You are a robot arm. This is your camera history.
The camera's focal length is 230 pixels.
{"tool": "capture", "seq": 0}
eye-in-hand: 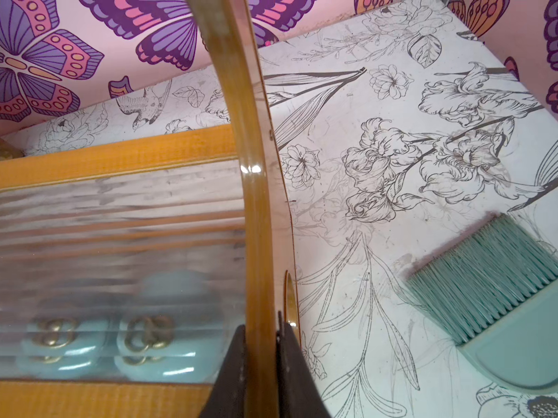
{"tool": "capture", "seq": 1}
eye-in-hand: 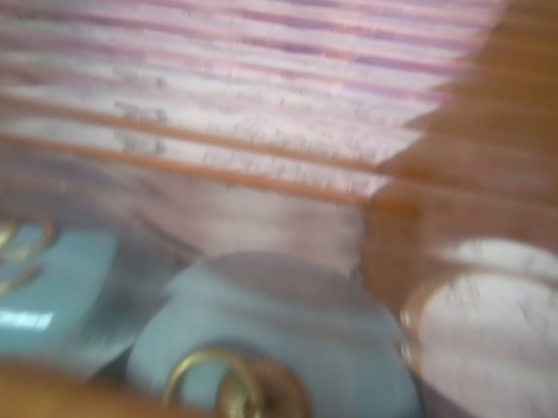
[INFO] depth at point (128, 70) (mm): 263
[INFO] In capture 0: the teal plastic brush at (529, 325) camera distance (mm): 214
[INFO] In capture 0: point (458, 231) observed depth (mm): 259
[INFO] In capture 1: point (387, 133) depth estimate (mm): 255
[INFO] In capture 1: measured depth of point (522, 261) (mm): 206
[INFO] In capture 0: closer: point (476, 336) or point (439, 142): point (476, 336)
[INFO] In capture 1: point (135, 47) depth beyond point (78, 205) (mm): 93
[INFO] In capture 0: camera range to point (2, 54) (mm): 348
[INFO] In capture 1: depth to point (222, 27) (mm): 315
